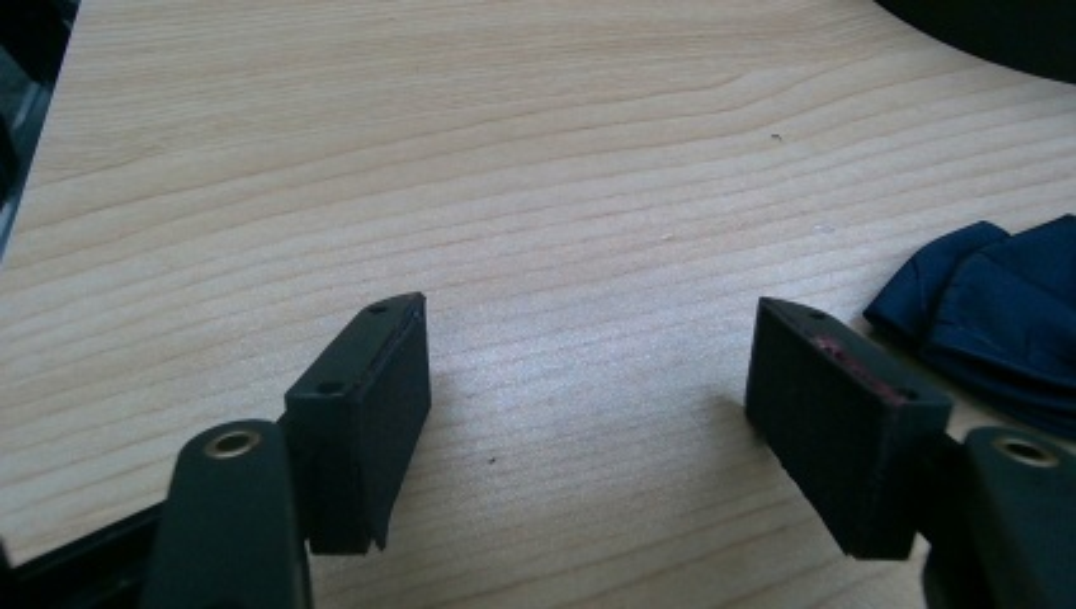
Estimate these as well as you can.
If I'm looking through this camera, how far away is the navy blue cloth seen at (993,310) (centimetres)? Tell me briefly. That's 10.3 centimeters.
